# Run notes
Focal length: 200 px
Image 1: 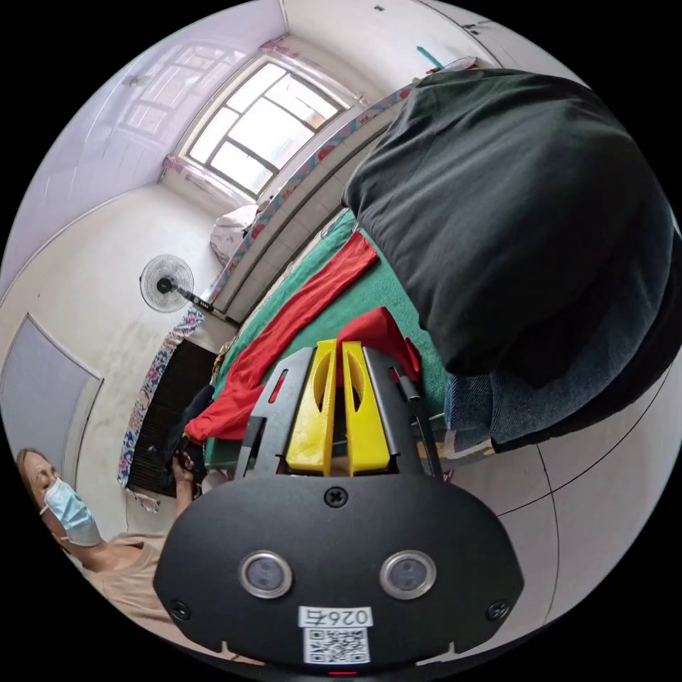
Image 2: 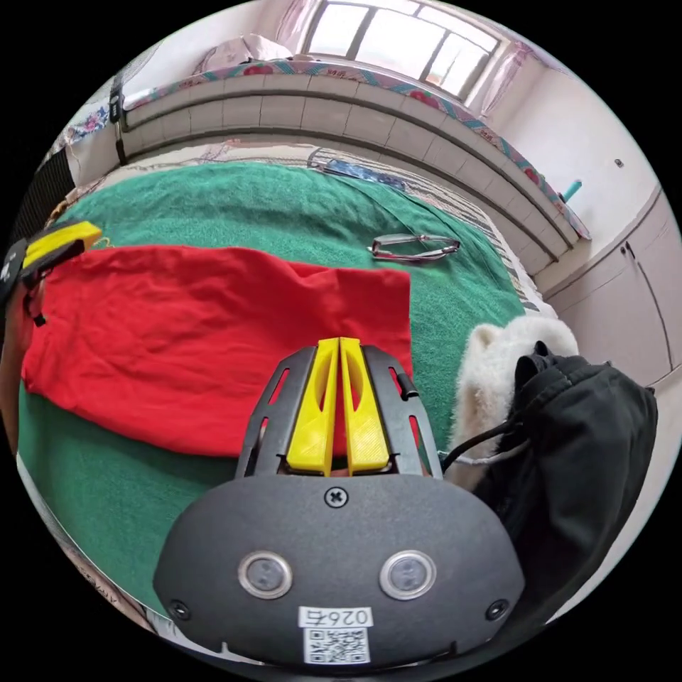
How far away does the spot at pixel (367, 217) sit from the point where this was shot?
~26 cm
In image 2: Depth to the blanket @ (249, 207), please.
~22 cm
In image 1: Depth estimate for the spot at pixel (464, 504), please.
~4 cm
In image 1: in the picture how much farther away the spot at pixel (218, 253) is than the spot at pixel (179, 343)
~94 cm
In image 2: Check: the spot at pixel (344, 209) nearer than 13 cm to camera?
Nope
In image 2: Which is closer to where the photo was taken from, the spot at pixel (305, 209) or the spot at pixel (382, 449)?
The spot at pixel (382, 449)
